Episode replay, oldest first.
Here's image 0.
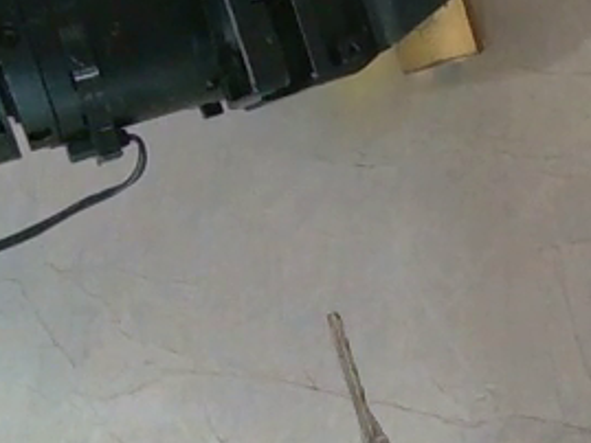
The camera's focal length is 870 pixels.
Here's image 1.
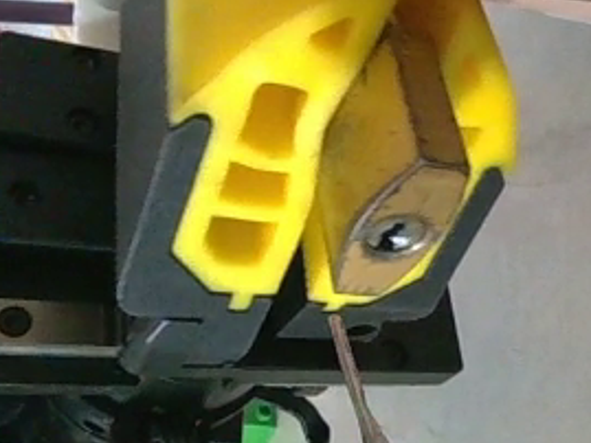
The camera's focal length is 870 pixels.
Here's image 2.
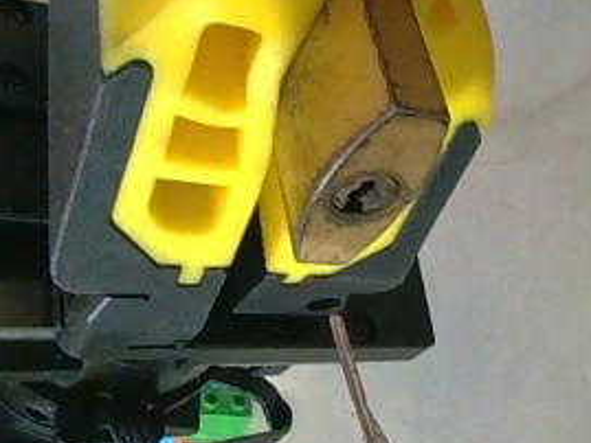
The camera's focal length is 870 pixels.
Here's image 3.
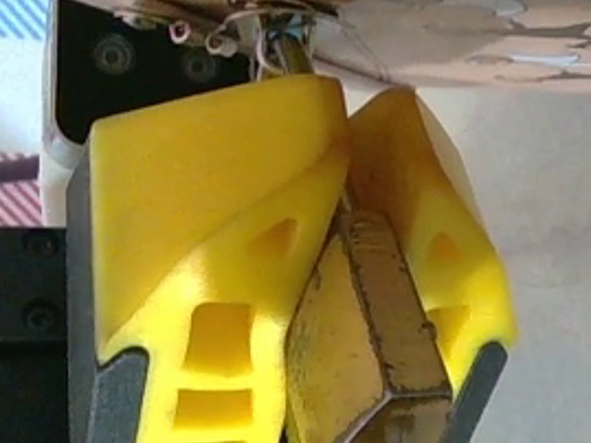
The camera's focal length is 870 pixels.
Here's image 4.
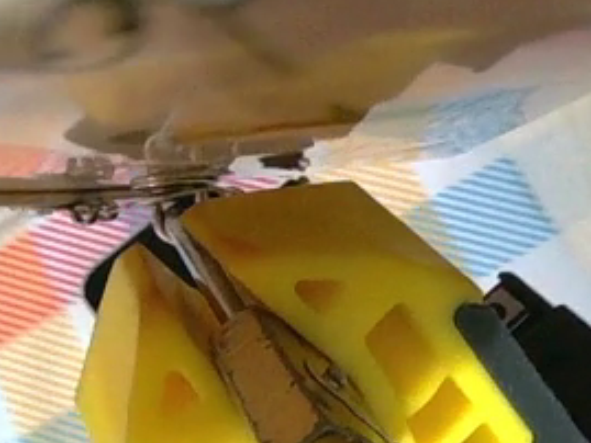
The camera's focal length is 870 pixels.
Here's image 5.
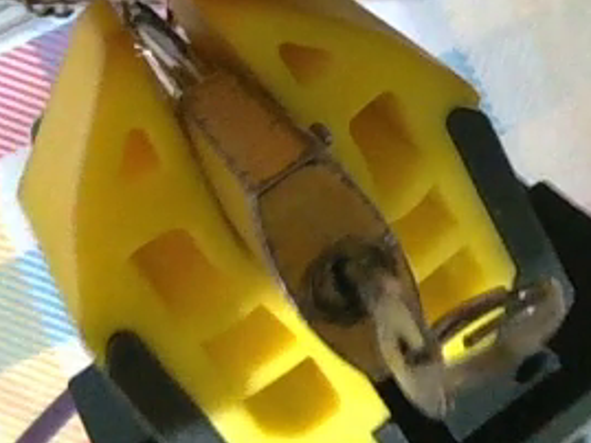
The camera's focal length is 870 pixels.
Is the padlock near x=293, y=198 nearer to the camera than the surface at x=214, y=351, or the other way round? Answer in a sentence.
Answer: The padlock near x=293, y=198 is closest.
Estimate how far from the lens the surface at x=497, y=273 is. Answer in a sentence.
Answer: The depth is 11.4 cm.
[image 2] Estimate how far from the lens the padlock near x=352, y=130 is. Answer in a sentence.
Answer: The padlock near x=352, y=130 sits about 9.5 cm away.
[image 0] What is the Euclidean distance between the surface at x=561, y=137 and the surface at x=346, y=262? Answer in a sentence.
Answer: It comes to 8.5 cm.
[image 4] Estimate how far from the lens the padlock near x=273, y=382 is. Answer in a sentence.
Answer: That's 10.2 cm.
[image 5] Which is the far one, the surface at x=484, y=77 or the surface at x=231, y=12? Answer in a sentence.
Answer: The surface at x=484, y=77 is deeper.
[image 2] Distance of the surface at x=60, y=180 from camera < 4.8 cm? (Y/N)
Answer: N
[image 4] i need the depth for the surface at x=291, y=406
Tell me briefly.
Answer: Looks like 9.9 cm.
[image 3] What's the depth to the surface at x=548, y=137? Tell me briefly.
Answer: Estimated at 27.9 cm.
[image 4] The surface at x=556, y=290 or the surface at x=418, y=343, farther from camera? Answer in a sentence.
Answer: My answer is the surface at x=556, y=290.
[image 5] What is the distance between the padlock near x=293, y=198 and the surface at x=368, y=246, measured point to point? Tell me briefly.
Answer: Approximately 0.9 cm.
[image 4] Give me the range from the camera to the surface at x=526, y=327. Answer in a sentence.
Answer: I'd say 17.8 cm.
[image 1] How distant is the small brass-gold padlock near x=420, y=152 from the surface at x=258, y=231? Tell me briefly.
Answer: Around 3.9 cm, point to point.
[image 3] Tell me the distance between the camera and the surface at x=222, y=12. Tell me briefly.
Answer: Around 14.3 cm.
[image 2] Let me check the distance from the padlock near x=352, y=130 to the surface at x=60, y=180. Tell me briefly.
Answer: Estimated: 4.5 cm.
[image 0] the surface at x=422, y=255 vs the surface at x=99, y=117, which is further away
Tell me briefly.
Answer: Farther: the surface at x=422, y=255
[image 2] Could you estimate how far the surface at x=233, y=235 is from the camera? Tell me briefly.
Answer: Looks like 12.4 cm.
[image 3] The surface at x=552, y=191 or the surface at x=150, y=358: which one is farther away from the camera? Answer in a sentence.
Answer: The surface at x=552, y=191 is farther.
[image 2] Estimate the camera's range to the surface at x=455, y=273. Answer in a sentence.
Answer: I'd say 29.4 cm.
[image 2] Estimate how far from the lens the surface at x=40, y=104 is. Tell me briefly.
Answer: Around 15.4 cm.
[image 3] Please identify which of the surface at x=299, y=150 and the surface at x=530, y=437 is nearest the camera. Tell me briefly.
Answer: Closer: the surface at x=299, y=150
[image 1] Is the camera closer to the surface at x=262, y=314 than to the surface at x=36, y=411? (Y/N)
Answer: Y
